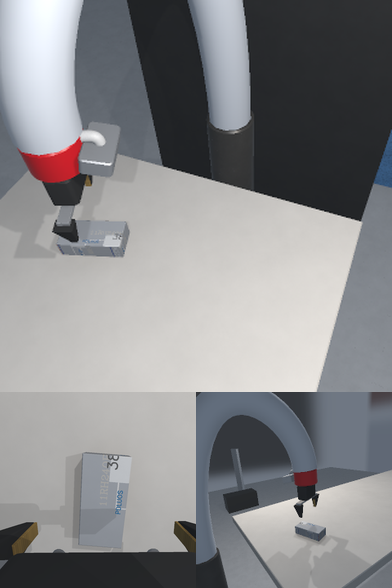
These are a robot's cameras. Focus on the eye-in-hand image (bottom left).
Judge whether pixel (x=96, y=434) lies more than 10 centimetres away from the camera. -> yes
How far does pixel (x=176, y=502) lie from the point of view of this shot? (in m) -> about 0.190 metres
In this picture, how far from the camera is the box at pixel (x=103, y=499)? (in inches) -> about 6.4 inches
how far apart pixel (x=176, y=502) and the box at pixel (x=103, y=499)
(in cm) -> about 9.1 centimetres
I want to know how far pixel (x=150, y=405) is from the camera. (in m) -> about 0.165 metres
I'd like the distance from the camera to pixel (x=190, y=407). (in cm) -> about 16.4 centimetres
